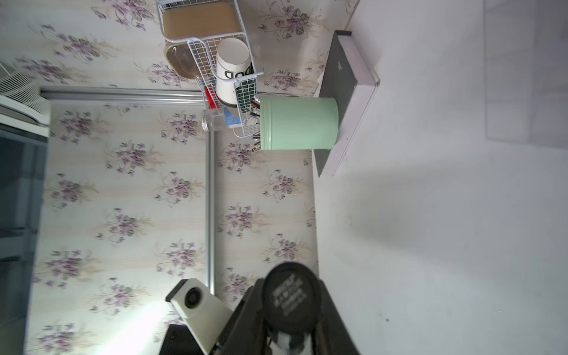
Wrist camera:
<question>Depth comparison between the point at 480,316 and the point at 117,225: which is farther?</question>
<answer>point at 117,225</answer>
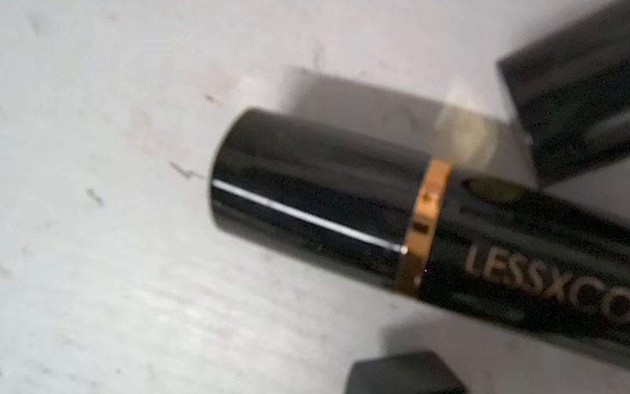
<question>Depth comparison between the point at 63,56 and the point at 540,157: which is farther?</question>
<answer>point at 63,56</answer>
